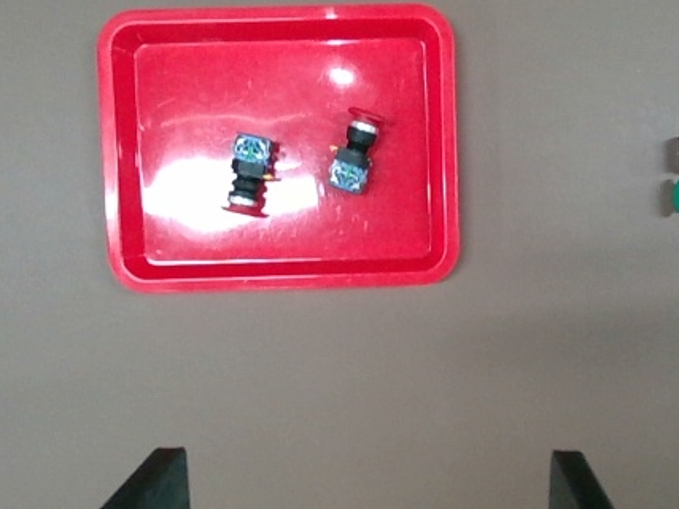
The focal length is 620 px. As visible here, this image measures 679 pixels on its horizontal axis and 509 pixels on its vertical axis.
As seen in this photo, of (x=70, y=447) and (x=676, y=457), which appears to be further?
(x=70, y=447)

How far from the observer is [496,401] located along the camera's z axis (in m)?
0.62

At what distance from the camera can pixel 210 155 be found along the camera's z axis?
624 mm

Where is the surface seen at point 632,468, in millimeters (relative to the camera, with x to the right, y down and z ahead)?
(305, 223, 610)

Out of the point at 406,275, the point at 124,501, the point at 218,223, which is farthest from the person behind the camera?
the point at 218,223

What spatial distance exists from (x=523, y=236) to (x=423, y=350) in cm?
15.4

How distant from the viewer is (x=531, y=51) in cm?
59.3

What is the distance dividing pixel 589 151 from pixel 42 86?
0.54 metres

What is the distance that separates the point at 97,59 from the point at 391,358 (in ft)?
1.31

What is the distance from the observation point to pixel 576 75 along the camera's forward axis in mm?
590

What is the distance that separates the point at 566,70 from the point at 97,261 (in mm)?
504

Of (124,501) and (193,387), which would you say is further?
(193,387)

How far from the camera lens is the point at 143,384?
644mm

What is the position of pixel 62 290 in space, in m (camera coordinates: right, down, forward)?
(-0.272, 0.036, 0.645)

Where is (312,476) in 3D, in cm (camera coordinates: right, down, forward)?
(-2.6, 22.7, 63.7)

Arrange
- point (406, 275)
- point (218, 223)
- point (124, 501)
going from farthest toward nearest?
point (218, 223) → point (406, 275) → point (124, 501)

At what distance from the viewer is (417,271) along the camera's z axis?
590 mm

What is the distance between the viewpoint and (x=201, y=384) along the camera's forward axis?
64.0cm

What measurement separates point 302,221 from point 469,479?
0.32 meters

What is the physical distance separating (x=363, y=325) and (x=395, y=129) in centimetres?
19.8

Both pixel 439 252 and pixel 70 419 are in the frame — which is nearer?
pixel 439 252

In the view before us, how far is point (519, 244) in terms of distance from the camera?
606 millimetres

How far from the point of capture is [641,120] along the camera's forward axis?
58.8cm
